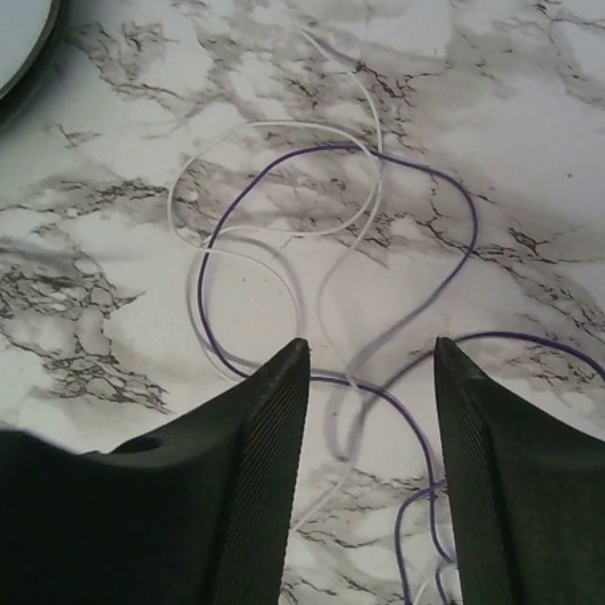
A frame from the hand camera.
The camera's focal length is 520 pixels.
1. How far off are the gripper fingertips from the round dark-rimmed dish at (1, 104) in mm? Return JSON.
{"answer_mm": 233}
